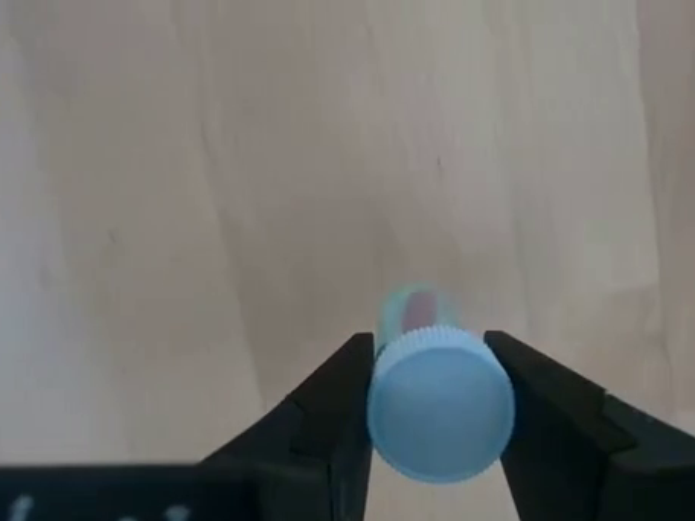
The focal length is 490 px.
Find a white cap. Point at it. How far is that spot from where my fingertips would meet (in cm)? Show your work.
Where the fingertips would meet: pixel (436, 356), depth ≈ 10.9 cm
White cap: pixel (441, 410), depth ≈ 8.4 cm
Ahead = object depth − fingertip depth = 8.4 − 10.9 = -2.5 cm
Right of the fingertips ≈ -0.2 cm
Down from the fingertips ≈ 0.5 cm
Distance = √(ahead² + right² + down²) = √((-2.5)² + (-0.2)² + 0.5²) = 2.6 cm
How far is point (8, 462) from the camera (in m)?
0.166
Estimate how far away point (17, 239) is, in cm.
15.5
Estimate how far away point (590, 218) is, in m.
0.162
